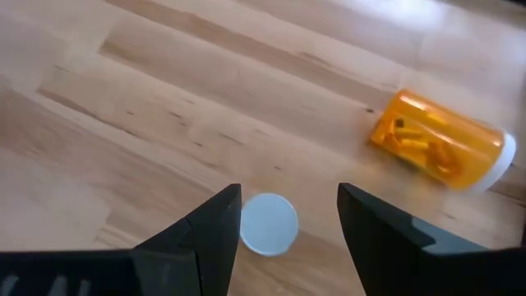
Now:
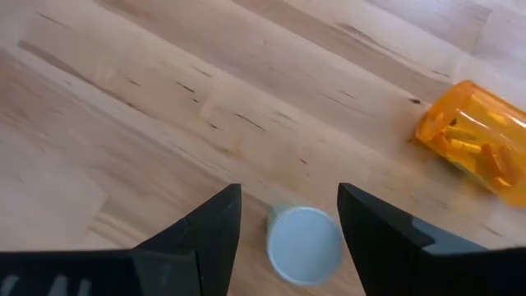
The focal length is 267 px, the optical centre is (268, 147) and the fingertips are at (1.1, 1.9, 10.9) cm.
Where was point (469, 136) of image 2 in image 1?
[416, 135]
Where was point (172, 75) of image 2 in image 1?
[162, 105]
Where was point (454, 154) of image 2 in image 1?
[405, 152]
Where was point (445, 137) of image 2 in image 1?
[396, 138]
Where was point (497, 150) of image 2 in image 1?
[441, 145]
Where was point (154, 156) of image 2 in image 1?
[151, 174]
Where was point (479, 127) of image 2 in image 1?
[423, 127]
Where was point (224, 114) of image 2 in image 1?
[209, 134]
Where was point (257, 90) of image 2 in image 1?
[236, 112]
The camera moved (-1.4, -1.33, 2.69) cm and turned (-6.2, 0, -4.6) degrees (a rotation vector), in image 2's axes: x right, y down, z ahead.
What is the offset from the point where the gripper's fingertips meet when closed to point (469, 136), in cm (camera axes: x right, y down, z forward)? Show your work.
In image 1: (416, 135)
Lens distortion: small
Corrected for the turn = (416, 135) rotated by (6.2, 0, 4.6) degrees = (419, 118)
Disparity in x = 419 - 469 = -50 px
Pixels from centre = 419 - 268 = 151 px
Depth = (focal length × move right - pixels from centre × move ahead) / disparity = (267 × (-1.4) - 151 × 2.69) / (-50) = (-373.8 - 406.19) / (-50) = -779.99 / (-50) = 15.6 cm
Right of the camera ≈ 11.9 cm
Down from the camera ≈ -0.7 cm
From the fingertips = (right, down, depth) - fingertips = (11.9, -0.7, 15.6) - (1.1, 1.9, 10.9) = (10.8, -2.6, 4.7) cm
Would the fingertips close on that exact spot? no
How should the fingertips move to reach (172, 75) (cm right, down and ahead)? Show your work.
In image 1: (162, 105)
Lens distortion: small
Corrected for the turn = (162, 105) rotated by (6.2, 0, 4.6) degrees = (164, 66)
Disparity in y = 66 - 75 = -9 px, too small to triangulate
Depth by eye ≈ 16.1 cm
Right of the camera = (x - centre x) × depth / focal length = (172 - 268) × 16.1 / 267 = -5.8 cm
Down from the camera = (y - centre y) × depth / focal length = (75 - 147) × 16.1 / 267 = -4.3 cm
From the fingertips = (right, down, depth) - fingertips = (-5.8, -4.3, 16.1) - (1.1, 1.9, 10.9) = (-6.9, -6.2, 5.2) cm
Would the fingertips close on that exact spot? no
